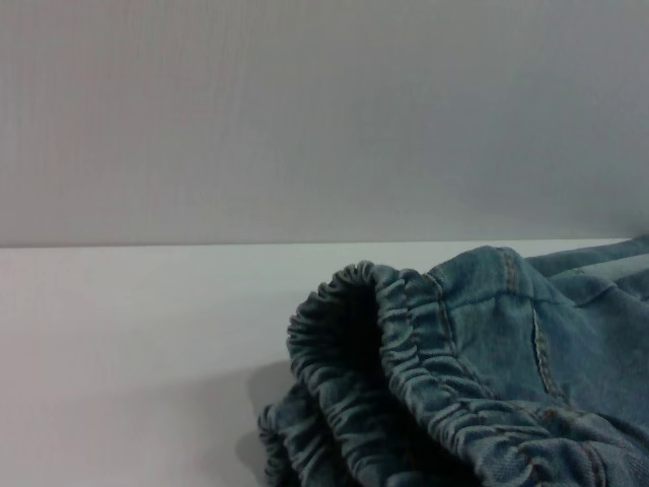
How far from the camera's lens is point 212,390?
0.27 m

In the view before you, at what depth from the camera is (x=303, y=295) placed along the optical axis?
0.35 m

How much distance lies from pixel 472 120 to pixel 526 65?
0.05 m

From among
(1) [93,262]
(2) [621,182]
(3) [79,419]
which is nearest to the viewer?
(3) [79,419]

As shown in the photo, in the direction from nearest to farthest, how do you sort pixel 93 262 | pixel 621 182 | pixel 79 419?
pixel 79 419 < pixel 93 262 < pixel 621 182

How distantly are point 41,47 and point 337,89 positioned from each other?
150mm

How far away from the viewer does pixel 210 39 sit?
30.2 cm

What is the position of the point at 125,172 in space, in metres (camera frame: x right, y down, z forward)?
(-0.101, -0.038, 0.328)

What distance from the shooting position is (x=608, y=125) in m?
0.46

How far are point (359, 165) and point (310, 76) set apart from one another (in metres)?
0.07

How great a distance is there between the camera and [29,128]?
0.971 feet

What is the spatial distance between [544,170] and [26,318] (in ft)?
1.17

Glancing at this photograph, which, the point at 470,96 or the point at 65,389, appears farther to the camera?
the point at 470,96

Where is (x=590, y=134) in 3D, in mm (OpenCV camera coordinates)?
(199, -81, 454)

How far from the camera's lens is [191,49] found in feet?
0.99

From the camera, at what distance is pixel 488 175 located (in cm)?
43.8

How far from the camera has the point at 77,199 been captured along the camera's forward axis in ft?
1.07

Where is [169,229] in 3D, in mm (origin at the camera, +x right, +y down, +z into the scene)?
(-86, -9, 361)

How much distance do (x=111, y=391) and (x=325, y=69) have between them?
0.641ft

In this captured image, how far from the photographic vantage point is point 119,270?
0.33 metres

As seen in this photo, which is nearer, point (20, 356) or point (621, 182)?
point (20, 356)

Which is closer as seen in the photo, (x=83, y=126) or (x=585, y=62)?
(x=83, y=126)

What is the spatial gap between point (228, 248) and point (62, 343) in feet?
0.40
